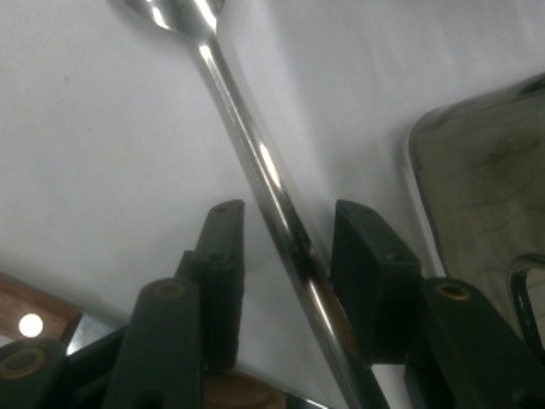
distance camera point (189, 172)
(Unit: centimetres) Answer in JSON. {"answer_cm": 11}
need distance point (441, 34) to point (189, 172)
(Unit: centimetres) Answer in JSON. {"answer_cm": 9}
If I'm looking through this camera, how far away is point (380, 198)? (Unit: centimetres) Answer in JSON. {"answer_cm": 12}
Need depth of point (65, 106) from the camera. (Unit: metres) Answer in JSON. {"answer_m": 0.10}
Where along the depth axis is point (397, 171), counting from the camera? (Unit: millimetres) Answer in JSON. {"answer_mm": 115}
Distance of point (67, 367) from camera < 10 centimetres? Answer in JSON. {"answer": true}
